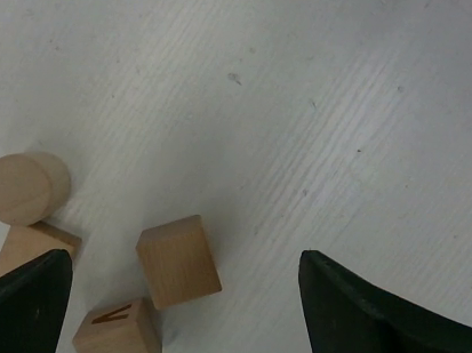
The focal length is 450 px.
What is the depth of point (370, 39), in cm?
21.7
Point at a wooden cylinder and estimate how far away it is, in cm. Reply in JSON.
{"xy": [26, 186], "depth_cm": 18.6}
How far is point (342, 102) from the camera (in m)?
0.220
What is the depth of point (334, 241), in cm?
22.9
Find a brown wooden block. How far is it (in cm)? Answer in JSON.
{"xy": [173, 250], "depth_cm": 19.4}
